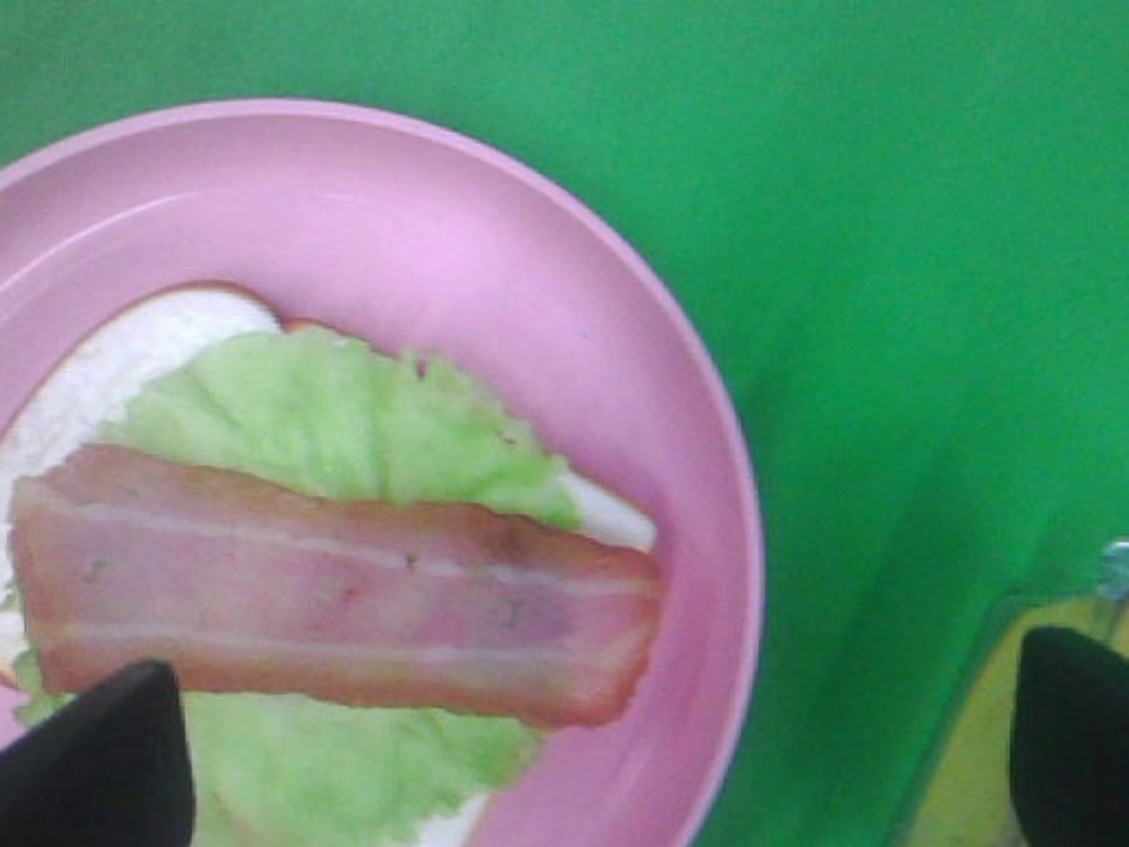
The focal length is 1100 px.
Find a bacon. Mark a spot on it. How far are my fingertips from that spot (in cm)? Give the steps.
Where the fingertips would meet: at (588, 722), depth ≈ 12.0 cm
Bacon: at (265, 587), depth ≈ 22.9 cm
Forward = object depth - fingertip depth = 22.9 - 12.0 = 10.9 cm
Right of the fingertips ≈ -6.7 cm
Down from the fingertips ≈ 0.0 cm
Distance = √(forward² + right² + down²) = √(10.9² + (-6.7)² + 0.0²) = 12.8 cm
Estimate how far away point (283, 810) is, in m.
0.231
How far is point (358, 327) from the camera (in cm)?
26.3
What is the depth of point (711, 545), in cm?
26.6
